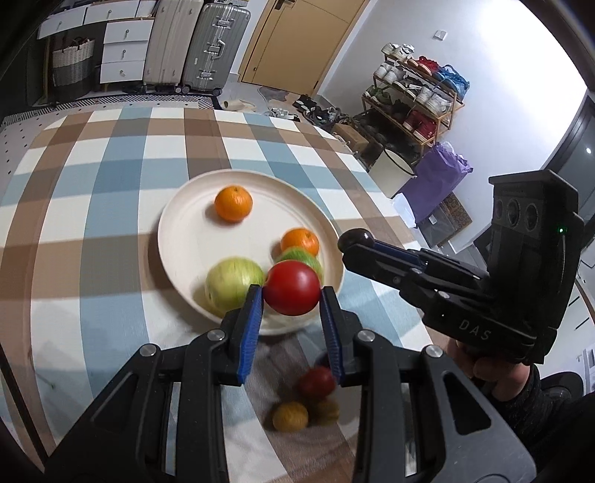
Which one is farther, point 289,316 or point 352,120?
point 352,120

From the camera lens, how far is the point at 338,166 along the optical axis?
0.456 meters

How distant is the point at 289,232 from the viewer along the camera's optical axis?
239 millimetres

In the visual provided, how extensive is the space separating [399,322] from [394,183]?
115.5 centimetres

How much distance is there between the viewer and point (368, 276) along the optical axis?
0.470 feet

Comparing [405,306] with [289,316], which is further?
[405,306]

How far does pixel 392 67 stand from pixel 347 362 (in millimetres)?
1809

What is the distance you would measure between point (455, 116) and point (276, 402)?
1.768 metres

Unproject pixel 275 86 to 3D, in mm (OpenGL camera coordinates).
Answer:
(-163, 1532, -2040)

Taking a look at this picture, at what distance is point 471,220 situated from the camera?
45.81 inches

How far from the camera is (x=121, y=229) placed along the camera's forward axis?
0.619 feet

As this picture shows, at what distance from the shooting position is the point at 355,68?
1805mm

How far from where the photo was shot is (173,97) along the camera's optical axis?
122.6 centimetres

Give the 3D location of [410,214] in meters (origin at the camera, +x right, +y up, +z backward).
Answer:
(0.739, 0.114, -1.286)

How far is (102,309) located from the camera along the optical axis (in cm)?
13.7

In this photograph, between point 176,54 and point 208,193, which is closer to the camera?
point 208,193

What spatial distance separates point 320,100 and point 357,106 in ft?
1.701

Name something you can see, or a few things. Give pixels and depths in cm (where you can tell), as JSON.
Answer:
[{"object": "checked tablecloth", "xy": [93, 193]}, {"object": "shoe rack", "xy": [413, 100], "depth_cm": 115.1}, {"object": "red fruit", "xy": [317, 383], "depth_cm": 15.7}, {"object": "red tomato", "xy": [293, 287], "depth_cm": 11.6}, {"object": "cream plate", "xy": [179, 238], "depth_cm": 20.5}]
